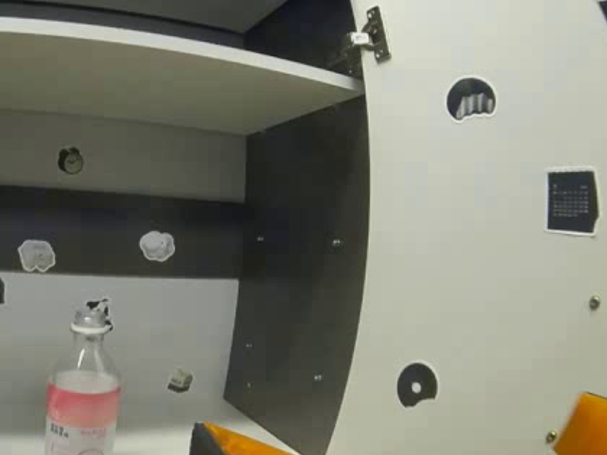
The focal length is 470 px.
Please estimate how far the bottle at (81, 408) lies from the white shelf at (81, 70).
33.8 centimetres
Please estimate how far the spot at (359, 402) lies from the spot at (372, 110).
29.5 centimetres
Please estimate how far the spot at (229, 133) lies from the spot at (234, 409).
41.7 centimetres
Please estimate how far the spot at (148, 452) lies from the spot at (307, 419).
17.1 centimetres
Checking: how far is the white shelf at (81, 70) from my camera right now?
36.9 centimetres
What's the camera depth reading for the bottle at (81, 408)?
29.3 centimetres
